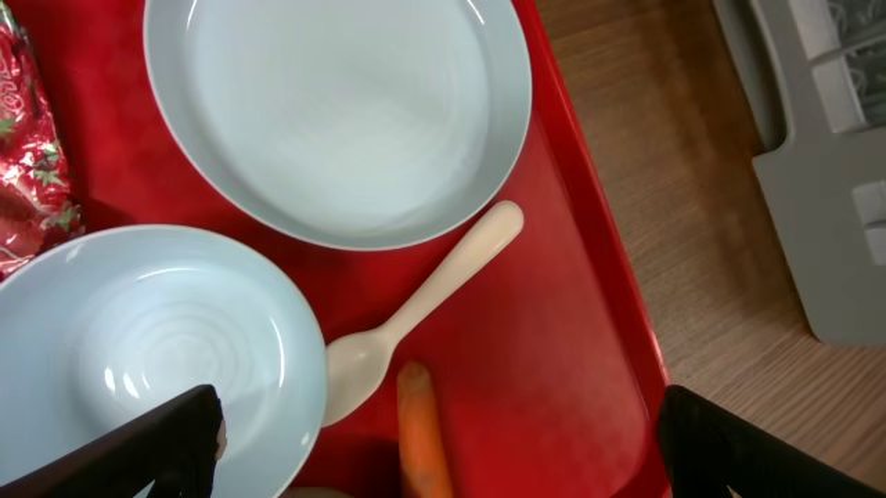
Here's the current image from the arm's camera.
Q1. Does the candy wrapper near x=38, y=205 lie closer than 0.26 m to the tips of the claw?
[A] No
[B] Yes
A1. [B] Yes

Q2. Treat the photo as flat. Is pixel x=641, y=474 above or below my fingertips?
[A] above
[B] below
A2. [B] below

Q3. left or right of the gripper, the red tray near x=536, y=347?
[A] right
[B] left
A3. [A] right

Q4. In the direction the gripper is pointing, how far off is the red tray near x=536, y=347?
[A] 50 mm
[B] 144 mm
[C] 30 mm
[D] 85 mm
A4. [B] 144 mm

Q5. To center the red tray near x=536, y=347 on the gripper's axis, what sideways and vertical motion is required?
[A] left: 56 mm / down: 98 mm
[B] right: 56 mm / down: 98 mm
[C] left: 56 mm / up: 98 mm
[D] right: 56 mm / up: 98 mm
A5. [B] right: 56 mm / down: 98 mm

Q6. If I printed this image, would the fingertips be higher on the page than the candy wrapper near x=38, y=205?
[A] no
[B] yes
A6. [A] no

